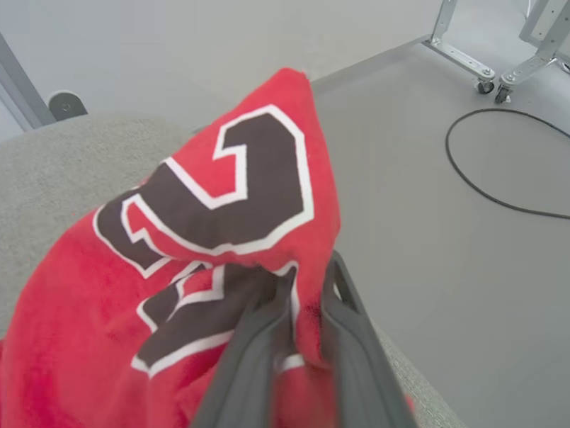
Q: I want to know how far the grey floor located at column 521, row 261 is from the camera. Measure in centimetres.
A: 59.8 cm
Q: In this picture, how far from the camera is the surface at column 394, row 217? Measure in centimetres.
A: 65.4 cm
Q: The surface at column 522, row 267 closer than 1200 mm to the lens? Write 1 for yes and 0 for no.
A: 1
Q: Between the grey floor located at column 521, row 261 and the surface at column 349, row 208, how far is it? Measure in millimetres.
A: 319 mm
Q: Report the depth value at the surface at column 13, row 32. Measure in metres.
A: 0.384 m
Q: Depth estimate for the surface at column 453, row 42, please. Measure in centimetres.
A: 91.9 cm
